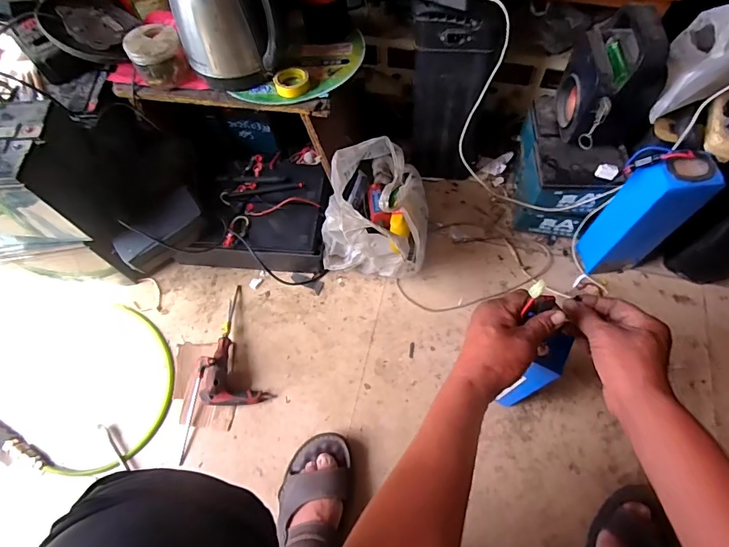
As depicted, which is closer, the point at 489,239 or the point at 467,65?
the point at 467,65

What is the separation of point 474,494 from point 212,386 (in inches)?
18.81

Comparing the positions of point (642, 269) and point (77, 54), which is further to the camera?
point (642, 269)

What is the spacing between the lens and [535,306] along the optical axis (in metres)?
0.474

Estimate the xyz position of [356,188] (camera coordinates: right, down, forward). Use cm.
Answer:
(-1.7, -17.9, 90.5)

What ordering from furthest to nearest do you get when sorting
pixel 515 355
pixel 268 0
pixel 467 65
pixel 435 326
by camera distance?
pixel 435 326 > pixel 467 65 > pixel 268 0 > pixel 515 355

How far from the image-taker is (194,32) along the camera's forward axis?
2.159ft

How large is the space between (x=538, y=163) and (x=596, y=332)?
0.398 m

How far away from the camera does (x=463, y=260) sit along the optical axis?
2.876 feet

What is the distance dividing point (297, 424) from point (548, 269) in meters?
0.571

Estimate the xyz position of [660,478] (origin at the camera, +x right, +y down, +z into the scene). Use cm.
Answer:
(25.2, 17.5, 36.5)

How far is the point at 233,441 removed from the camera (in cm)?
74.9

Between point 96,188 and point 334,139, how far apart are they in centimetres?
44.4

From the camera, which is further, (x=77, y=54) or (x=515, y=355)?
(x=77, y=54)

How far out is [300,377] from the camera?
2.598 ft

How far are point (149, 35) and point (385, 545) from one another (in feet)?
2.678

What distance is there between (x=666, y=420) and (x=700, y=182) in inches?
16.76

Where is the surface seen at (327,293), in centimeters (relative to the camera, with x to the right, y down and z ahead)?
(-7.5, 4.0, 86.2)

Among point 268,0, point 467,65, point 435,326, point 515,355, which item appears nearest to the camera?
point 515,355

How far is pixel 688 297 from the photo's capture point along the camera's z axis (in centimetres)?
82.9

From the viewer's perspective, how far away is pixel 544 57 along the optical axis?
780 mm

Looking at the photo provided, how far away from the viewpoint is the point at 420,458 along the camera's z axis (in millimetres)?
365

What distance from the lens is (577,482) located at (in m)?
0.699
